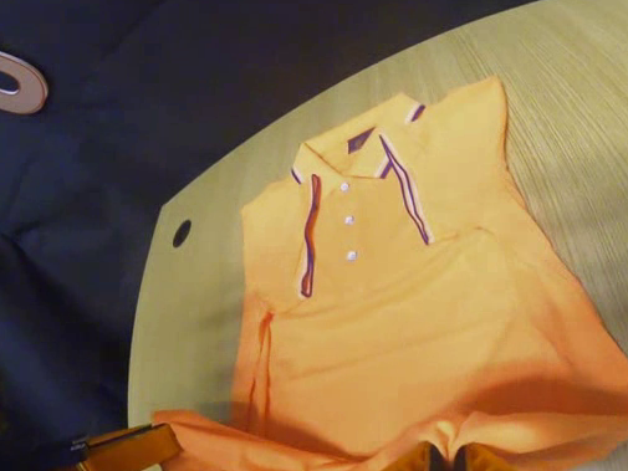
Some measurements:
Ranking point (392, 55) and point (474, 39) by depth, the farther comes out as point (392, 55).
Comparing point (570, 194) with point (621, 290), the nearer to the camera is point (621, 290).
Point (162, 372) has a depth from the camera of 49.4cm.
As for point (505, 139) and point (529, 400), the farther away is point (505, 139).
